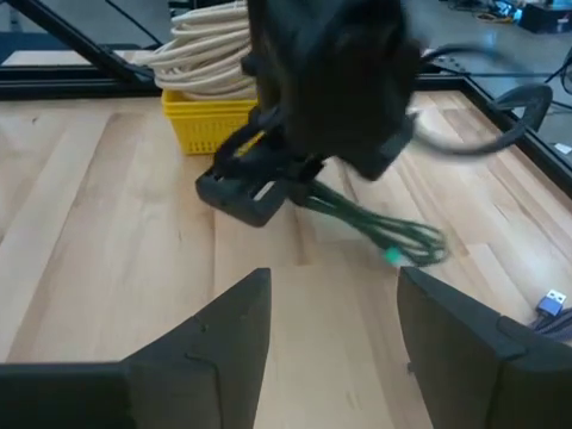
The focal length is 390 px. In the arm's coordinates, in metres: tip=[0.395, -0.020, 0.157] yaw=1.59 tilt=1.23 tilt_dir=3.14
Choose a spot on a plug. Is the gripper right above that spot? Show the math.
Plug: at (552, 302)
Going straight down, the gripper lands: below the image
Error right in the image ≈ 0.199 m
Error up in the image ≈ 0.121 m
Image right, in the arm's axes = (cos(yaw), sin(yaw)) = (cos(1.59), sin(1.59)) = (-0.019, 1.000)
Image up, in the arm's axes = (-sin(yaw), cos(yaw)) = (-1.000, -0.019)
Move = error right · image right + error up · image up = 0.199 · (-0.019, 1.000) + 0.121 · (-1.000, -0.019) = (-0.125, 0.197) m
Target = tip + move = (0.395, -0.020) + (-0.125, 0.197) = (0.270, 0.177) m
Length of the move = √((-0.125)² + 0.197²) = 0.233 m
Lined up (within 0.02 m)? 0.233 ≥ 0.02, so no
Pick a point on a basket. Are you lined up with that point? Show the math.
Basket: at (205, 120)
Going straight down, the gripper lands: below the image
Error right in the image ≈ -0.108 m
Error up in the image ≈ 0.313 m
Image right, in the arm's axes = (cos(yaw), sin(yaw)) = (cos(1.59), sin(1.59)) = (-0.019, 1.000)
Image up, in the arm's axes = (-sin(yaw), cos(yaw)) = (-1.000, -0.019)
Move = error right · image right + error up · image up = -0.108 · (-0.019, 1.000) + 0.313 · (-1.000, -0.019) = (-0.311, -0.114) m
Target = tip + move = (0.395, -0.020) + (-0.311, -0.114) = (0.084, -0.134) m
Length of the move = √((-0.311)² + (-0.114)²) = 0.331 m
Lined up (within 0.02 m)? 0.331 ≥ 0.02, so no
